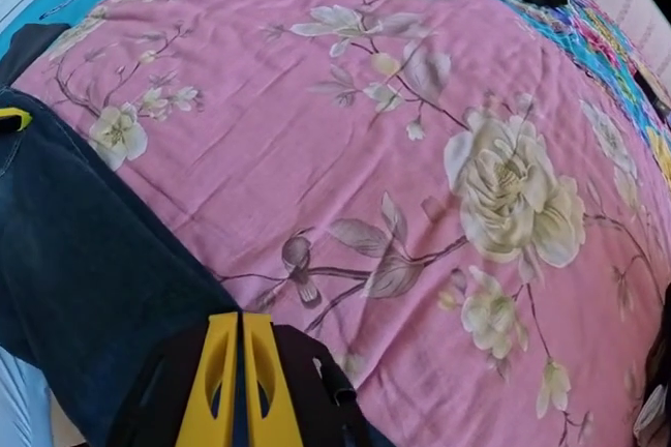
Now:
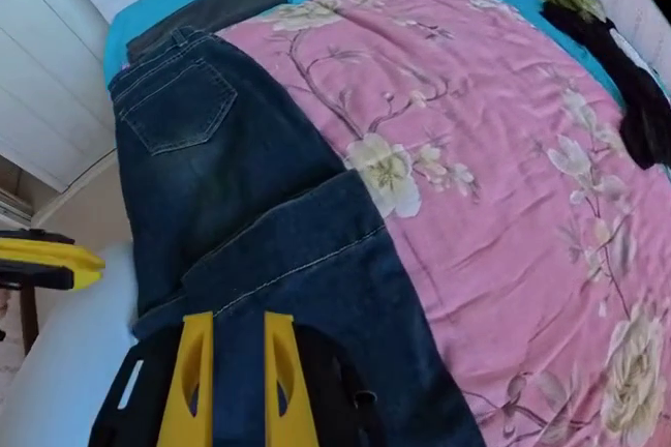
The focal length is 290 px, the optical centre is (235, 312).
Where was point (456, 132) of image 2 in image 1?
[182, 64]
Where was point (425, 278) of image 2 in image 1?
[160, 197]
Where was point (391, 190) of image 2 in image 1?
[123, 143]
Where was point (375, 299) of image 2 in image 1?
[118, 236]
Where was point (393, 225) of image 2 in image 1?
[126, 169]
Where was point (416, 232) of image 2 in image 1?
[145, 164]
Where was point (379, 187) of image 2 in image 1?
[113, 146]
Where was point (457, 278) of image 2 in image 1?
[190, 182]
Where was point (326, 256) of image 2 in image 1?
[74, 222]
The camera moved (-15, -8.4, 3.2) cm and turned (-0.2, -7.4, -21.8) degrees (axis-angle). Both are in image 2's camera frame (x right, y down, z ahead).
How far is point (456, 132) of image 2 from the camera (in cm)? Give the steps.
Match in image 1: (182, 64)
Lens distortion: too large to triangulate
Depth by eye ≈ 21.2 cm
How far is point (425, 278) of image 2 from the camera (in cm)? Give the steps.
Match in image 1: (160, 197)
Lens distortion: too large to triangulate
Depth by eye ≈ 20.9 cm
